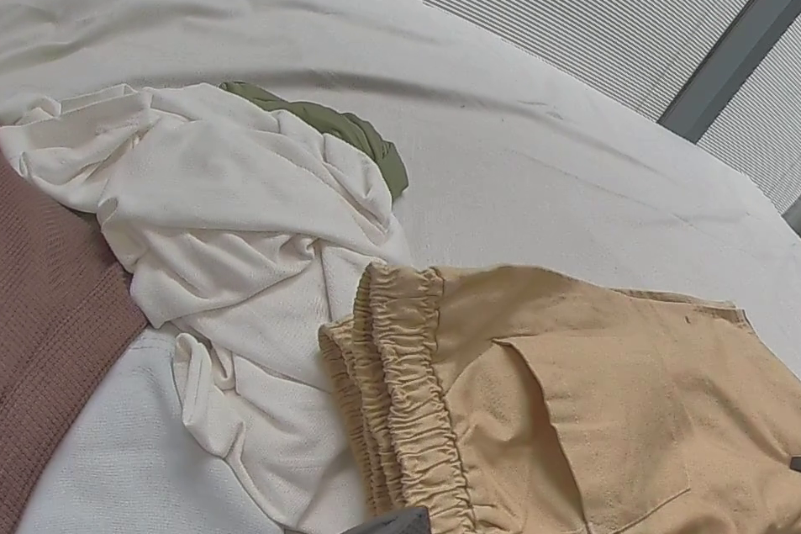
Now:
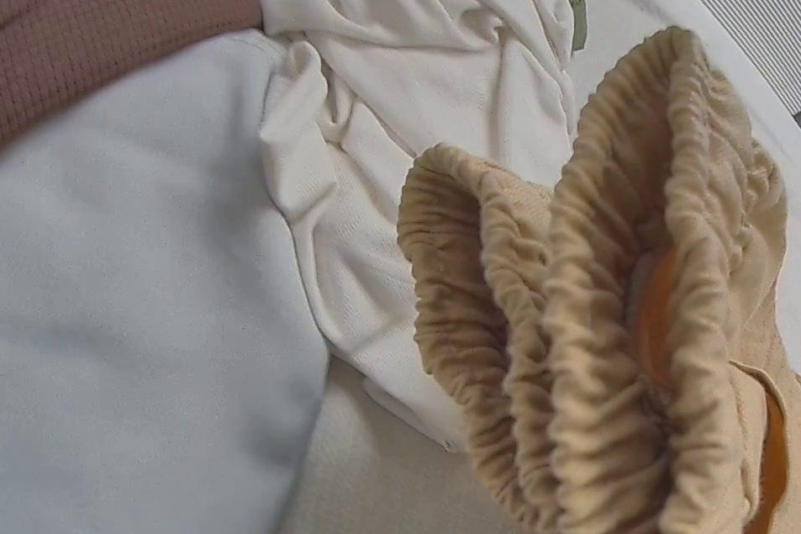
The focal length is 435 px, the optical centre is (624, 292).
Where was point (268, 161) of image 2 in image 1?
[195, 433]
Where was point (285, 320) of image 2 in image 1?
[249, 521]
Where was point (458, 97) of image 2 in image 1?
[301, 317]
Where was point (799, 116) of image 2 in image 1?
[666, 115]
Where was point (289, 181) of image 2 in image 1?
[213, 435]
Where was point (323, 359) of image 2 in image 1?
out of view
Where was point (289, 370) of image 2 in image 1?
out of view
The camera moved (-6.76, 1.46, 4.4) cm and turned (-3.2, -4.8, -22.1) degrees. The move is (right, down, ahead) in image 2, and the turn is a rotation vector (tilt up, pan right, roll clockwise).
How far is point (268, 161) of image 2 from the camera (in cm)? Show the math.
Same point in image 1: (195, 433)
Lens distortion: too large to triangulate
Depth ≈ 8.4 cm
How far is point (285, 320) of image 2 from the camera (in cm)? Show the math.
Same point in image 1: (249, 521)
Lens distortion: too large to triangulate
Depth ≈ 9.2 cm
